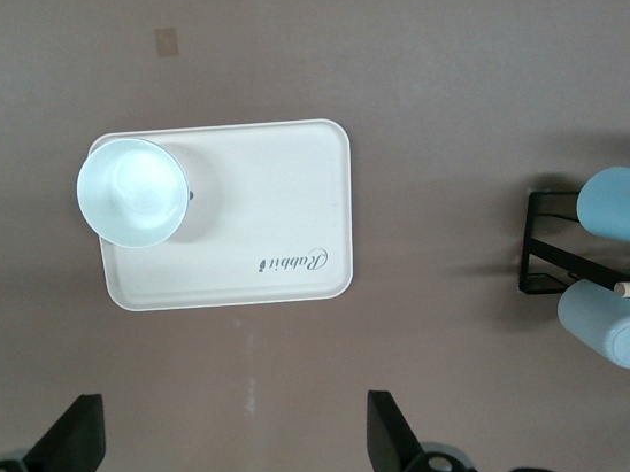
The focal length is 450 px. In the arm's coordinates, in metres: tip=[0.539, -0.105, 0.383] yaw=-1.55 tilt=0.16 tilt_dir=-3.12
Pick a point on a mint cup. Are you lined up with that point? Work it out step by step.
Mint cup: at (132, 192)
Spot straight below the gripper: (256, 204)
Error right in the picture ≈ -0.143 m
Error up in the picture ≈ 0.020 m
Picture right, in the arm's axes = (cos(yaw), sin(yaw)) = (cos(-1.55), sin(-1.55)) = (0.021, -1.000)
Picture up, in the arm's axes = (-sin(yaw), cos(yaw)) = (1.000, 0.021)
Move = error right · picture right + error up · picture up = -0.143 · (0.021, -1.000) + 0.020 · (1.000, 0.021) = (0.017, 0.143) m
Goal = tip + move = (0.539, -0.105) + (0.017, 0.143) = (0.556, 0.038) m
Distance to move = √(0.017² + 0.143²) = 0.144 m
Lined up (within 0.02 m)? 0.144 ≥ 0.02, so no
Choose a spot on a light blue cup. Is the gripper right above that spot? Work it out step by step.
Light blue cup: at (602, 204)
Spot straight below the gripper: (256, 204)
Error right in the picture ≈ 0.338 m
Error up in the picture ≈ 0.014 m
Picture right, in the arm's axes = (cos(yaw), sin(yaw)) = (cos(-1.55), sin(-1.55)) = (0.021, -1.000)
Picture up, in the arm's axes = (-sin(yaw), cos(yaw)) = (1.000, 0.021)
Move = error right · picture right + error up · picture up = 0.338 · (0.021, -1.000) + 0.014 · (1.000, 0.021) = (0.021, -0.338) m
Goal = tip + move = (0.539, -0.105) + (0.021, -0.338) = (0.560, -0.443) m
Distance to move = √(0.021² + (-0.338)²) = 0.339 m
Lined up (within 0.02 m)? 0.339 ≥ 0.02, so no
